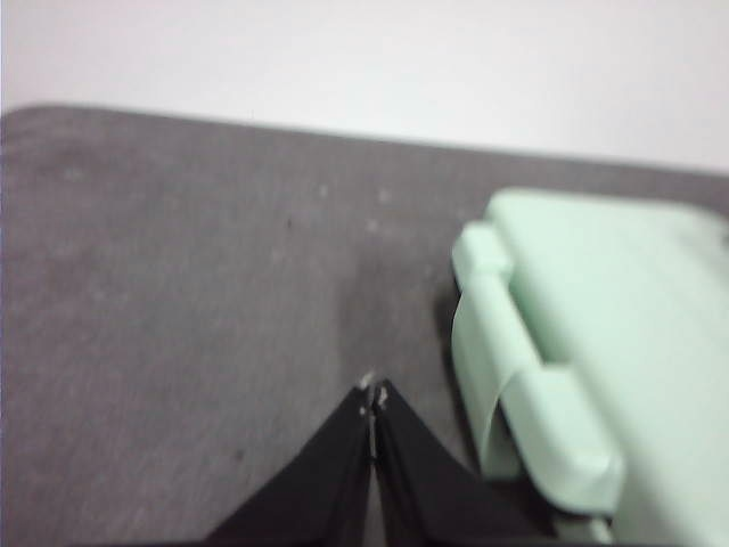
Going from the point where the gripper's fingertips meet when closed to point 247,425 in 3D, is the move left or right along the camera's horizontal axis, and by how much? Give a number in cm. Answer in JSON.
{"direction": "left", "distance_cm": 6.6}

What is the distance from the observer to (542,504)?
0.632ft

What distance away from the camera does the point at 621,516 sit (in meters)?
0.176

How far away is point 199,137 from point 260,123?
0.085 m

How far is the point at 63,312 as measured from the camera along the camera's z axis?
32.5 cm

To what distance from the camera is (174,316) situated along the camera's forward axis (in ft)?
1.101

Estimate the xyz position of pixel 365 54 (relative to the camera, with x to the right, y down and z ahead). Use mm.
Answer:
(-10, -275, 649)

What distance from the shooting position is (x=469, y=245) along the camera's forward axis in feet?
1.004

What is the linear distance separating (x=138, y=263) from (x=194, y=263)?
39 mm

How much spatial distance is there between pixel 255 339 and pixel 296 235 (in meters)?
0.145

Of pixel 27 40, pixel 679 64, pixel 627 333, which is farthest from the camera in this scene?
pixel 679 64

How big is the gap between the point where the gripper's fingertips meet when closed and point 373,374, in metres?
0.186

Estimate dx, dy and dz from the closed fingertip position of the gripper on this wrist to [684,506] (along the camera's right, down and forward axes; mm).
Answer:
(94, 41, 34)

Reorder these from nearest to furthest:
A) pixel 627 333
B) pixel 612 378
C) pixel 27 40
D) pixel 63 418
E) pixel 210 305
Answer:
pixel 612 378 → pixel 627 333 → pixel 63 418 → pixel 210 305 → pixel 27 40

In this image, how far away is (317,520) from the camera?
0.071 metres

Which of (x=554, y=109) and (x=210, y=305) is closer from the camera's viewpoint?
(x=210, y=305)

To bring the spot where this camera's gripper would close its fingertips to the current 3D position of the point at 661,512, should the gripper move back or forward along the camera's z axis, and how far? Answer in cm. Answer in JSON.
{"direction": "forward", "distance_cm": 3.7}

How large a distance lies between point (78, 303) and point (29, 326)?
3.1 cm

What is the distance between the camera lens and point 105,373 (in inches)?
11.27

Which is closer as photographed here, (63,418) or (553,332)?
(553,332)

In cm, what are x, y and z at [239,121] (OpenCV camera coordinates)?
(-17.5, -20.1, 68.2)

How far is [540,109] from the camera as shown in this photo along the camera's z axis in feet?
2.300

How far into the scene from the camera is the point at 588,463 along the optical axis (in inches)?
7.01

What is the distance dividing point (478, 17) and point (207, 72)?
341 millimetres

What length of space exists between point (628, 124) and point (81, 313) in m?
0.703

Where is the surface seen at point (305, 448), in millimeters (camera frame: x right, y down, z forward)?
(-12, 30, 89)
